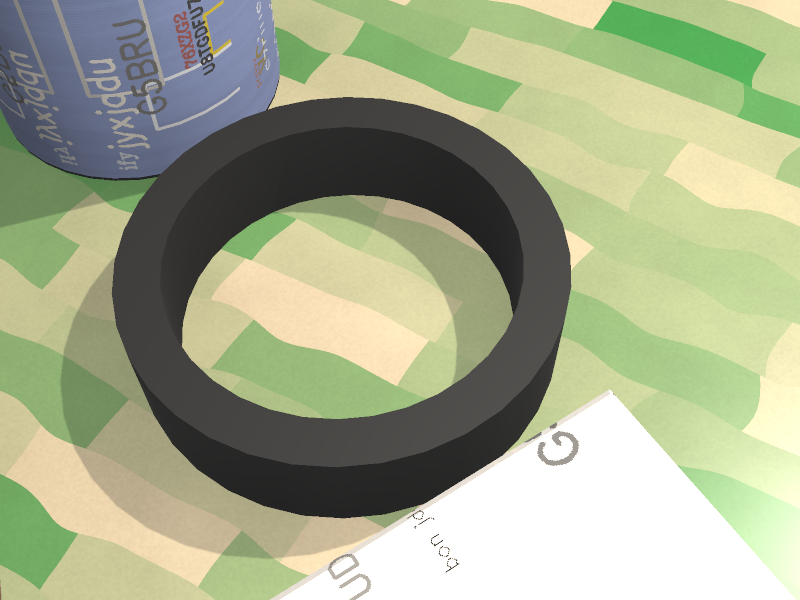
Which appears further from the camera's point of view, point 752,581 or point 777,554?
point 777,554

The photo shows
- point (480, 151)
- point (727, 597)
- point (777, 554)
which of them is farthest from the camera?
point (480, 151)

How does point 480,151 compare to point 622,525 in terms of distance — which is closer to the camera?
point 622,525

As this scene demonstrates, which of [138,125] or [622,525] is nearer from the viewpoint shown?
[622,525]

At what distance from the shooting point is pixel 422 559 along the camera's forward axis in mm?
96

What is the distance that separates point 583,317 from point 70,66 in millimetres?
127

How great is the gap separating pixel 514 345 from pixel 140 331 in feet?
0.244

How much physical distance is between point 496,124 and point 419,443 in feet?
0.362

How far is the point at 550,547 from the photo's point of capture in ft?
0.317

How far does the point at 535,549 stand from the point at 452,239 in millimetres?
151

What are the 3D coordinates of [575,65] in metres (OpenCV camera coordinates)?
(0.049, -0.065, 0.277)

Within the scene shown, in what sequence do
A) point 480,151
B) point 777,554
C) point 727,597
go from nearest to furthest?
1. point 727,597
2. point 777,554
3. point 480,151

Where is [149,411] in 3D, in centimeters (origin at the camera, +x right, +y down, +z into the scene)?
(-5.4, 2.4, 21.6)

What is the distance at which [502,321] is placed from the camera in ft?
0.750

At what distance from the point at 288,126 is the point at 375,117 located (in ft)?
0.067

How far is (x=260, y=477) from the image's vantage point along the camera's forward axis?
7.53 inches

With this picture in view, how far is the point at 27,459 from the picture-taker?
21.0cm

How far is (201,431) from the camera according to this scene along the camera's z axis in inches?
7.33

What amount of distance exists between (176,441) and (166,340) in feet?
0.074

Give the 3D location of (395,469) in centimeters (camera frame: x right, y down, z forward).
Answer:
(-0.1, 3.2, 18.6)

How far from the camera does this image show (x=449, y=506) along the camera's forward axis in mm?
99

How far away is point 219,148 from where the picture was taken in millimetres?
227

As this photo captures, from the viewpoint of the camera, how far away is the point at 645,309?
0.230m
